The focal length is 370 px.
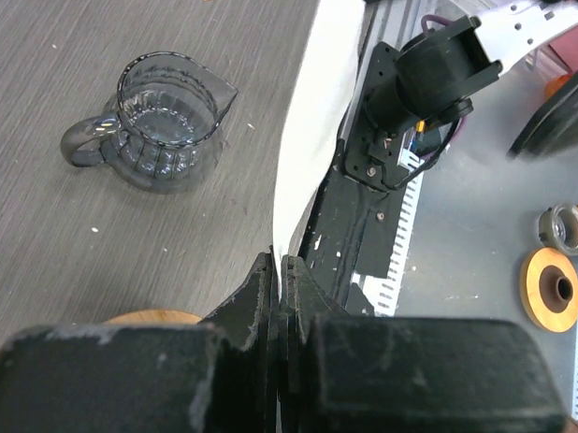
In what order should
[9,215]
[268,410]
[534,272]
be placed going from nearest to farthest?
[268,410]
[9,215]
[534,272]

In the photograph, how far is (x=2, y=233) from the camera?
0.959ft

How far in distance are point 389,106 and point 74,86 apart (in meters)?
0.32

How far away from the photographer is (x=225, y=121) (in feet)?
1.27

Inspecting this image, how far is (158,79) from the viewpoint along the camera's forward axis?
0.31m

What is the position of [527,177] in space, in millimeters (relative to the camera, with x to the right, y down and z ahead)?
(372, -61, 566)

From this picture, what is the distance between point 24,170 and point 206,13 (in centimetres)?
24.4

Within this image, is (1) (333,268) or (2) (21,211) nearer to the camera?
(2) (21,211)

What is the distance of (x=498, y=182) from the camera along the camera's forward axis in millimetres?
537

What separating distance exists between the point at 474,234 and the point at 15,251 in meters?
0.52

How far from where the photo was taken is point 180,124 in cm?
35.8

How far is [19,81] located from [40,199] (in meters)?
0.11

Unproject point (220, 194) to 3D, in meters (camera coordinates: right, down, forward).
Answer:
(-0.069, -0.022, 0.370)

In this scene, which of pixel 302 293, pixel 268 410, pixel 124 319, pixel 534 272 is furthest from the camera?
pixel 534 272

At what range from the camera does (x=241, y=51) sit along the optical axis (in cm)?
40.7

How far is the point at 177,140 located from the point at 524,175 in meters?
0.52

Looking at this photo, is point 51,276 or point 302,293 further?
point 51,276

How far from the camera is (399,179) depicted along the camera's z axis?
1.494 ft

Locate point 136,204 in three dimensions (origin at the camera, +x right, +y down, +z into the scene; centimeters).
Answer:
(-14.1, -1.1, 33.6)

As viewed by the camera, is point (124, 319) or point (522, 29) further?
point (522, 29)

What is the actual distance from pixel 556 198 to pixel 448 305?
0.972 feet

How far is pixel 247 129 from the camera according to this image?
0.39m

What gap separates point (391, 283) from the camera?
432mm
